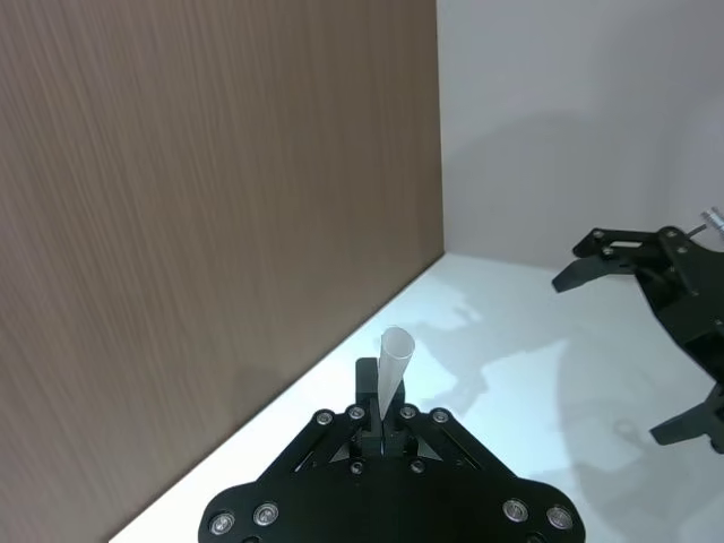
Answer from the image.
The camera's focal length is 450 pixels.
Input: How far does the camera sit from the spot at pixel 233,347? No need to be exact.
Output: Depth: 48 cm.
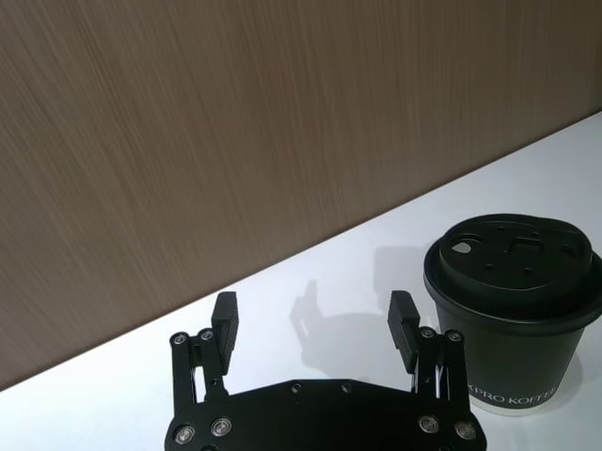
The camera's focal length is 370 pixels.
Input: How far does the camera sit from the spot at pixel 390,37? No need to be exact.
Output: Depth: 38 cm.
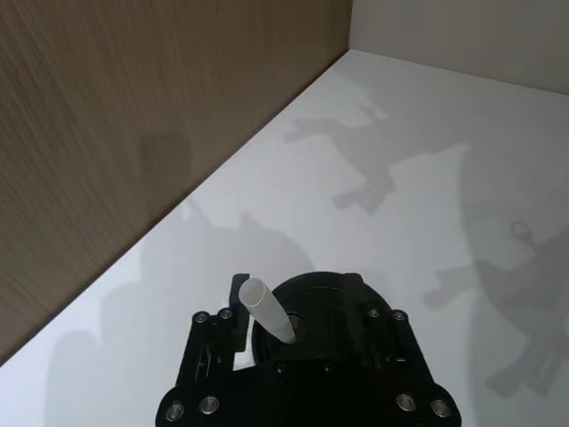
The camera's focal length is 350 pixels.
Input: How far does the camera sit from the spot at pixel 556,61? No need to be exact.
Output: Depth: 56 cm.
